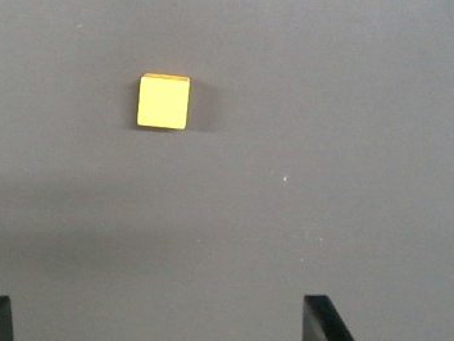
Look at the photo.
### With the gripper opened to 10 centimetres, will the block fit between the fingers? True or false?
True

